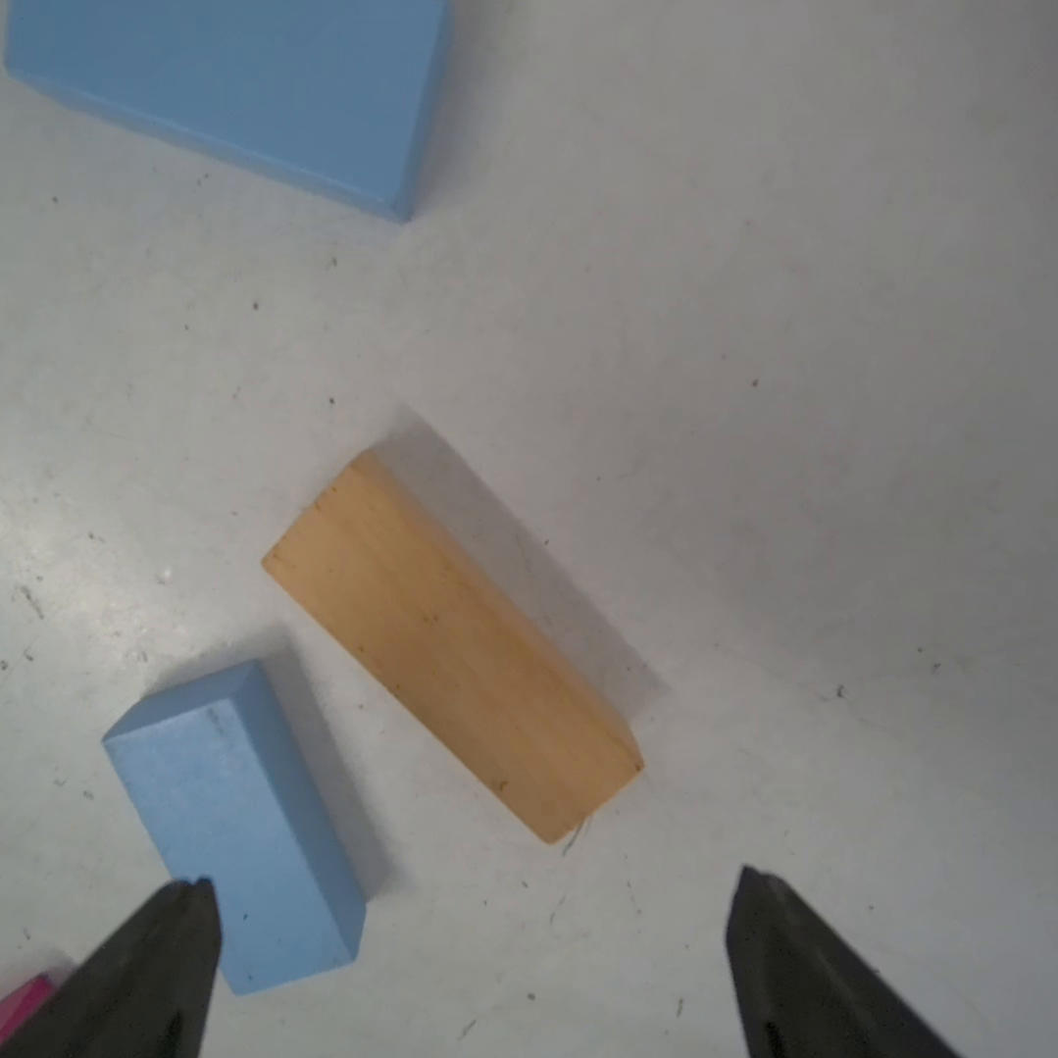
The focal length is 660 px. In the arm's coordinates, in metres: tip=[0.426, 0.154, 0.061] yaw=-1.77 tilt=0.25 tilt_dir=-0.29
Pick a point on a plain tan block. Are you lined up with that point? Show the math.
Plain tan block: at (448, 644)
Going straight down, the gripper lands at: (479, 795)
Gap right in the image ≈ -0.006 m
Gap up in the image ≈ 0.028 m
Image right, in the arm's axes = (cos(yaw), sin(yaw)) = (cos(-1.77), sin(-1.77)) = (-0.198, -0.980)
Image up, in the arm's axes = (-sin(yaw), cos(yaw)) = (0.980, -0.198)
Move = gap right · image right + gap up · image up = -0.006 · (-0.198, -0.980) + 0.028 · (0.980, -0.198) = (0.029, 0.000) m
Target = tip + move = (0.426, 0.154) + (0.029, 0.000) = (0.455, 0.154) m
Length of the move = √(0.029² + 0.000²) = 0.029 m
Lined up (within 0.02 m)? 0.029 ≥ 0.02, so no
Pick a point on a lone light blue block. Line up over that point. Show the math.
Lone light blue block: at (245, 830)
Going straight down, the gripper lands at: (479, 795)
Gap right in the image ≈ -0.044 m
Gap up in the image ≈ -0.008 m
Image right, in the arm's axes = (cos(yaw), sin(yaw)) = (cos(-1.77), sin(-1.77)) = (-0.198, -0.980)
Image up, in the arm's axes = (-sin(yaw), cos(yaw)) = (0.980, -0.198)
Move = gap right · image right + gap up · image up = -0.044 · (-0.198, -0.980) + (-0.008) · (0.980, -0.198) = (0.001, 0.045) m
Target = tip + move = (0.426, 0.154) + (0.001, 0.045) = (0.427, 0.199) m
Length of the move = √(0.001² + 0.045²) = 0.045 m
Lined up before the move (within 0.02 m)? 0.045 ≥ 0.02, so no
